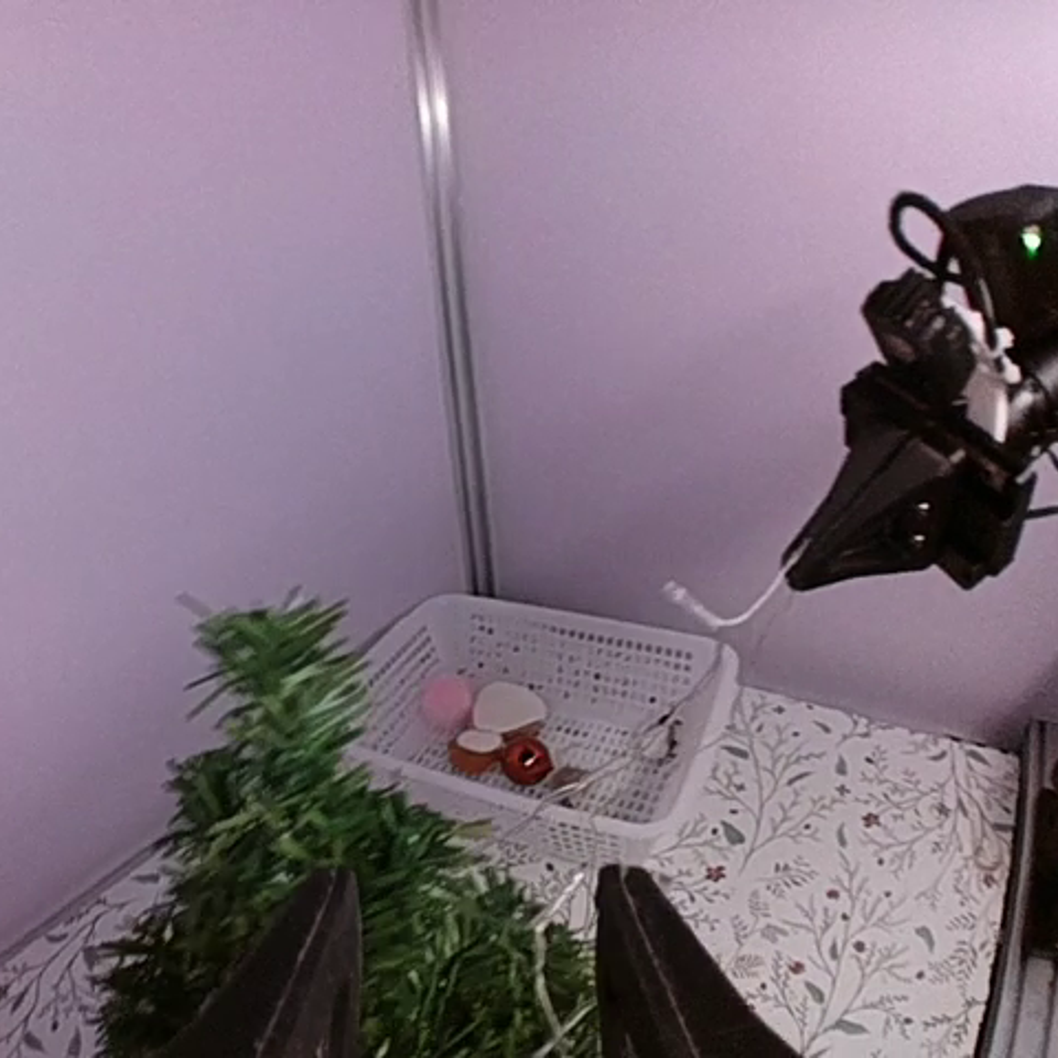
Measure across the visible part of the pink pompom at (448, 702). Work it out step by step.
True size: about 6.0 cm
Opposite edges: (448, 675), (448, 732)
Size in the image = 732 - 675 = 57 px
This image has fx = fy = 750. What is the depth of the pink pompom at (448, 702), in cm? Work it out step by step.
Depth = focal length * true size / size in the image = 750 * 6.0 / 57 = 78.9 cm
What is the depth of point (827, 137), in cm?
58.2
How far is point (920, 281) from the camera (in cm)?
23.0
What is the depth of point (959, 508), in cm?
28.0
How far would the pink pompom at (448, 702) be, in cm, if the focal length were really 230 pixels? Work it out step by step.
Depth = focal length * true size / size in the image = 230 * 6.0 / 57 = 24.2 cm
